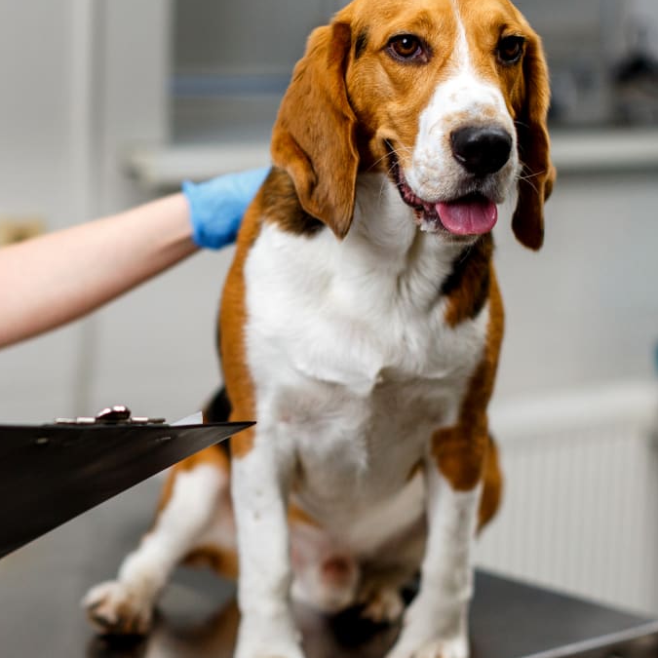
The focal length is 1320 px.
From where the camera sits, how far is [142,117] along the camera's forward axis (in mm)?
2481

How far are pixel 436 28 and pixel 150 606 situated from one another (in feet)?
2.27

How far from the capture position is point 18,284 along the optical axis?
145cm

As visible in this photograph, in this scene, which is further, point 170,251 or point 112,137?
point 112,137

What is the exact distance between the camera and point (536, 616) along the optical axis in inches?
58.4

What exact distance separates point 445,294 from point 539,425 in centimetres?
188

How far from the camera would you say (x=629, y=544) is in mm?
3190

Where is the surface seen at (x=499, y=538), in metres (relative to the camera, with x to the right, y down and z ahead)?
(0.38, 0.46, 2.94)

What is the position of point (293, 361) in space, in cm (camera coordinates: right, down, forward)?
(-3, 3, 115)

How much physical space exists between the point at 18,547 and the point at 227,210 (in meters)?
0.61

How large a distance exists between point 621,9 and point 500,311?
2336 millimetres

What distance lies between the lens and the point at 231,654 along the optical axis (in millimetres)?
1324

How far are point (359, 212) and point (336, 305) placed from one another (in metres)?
0.08

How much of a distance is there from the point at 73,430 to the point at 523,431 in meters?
2.21

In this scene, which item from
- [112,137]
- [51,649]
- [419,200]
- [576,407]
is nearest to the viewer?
[419,200]

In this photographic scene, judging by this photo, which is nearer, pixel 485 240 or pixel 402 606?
pixel 485 240

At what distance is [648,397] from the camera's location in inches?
123

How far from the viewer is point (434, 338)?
3.73 ft

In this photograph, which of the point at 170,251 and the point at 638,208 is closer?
the point at 170,251

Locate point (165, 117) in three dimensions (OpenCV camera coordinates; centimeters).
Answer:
(-31, -40, 251)

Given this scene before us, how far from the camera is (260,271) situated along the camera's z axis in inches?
45.9

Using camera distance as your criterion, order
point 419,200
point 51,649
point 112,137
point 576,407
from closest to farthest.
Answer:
point 419,200 < point 51,649 < point 112,137 < point 576,407

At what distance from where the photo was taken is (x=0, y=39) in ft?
7.60
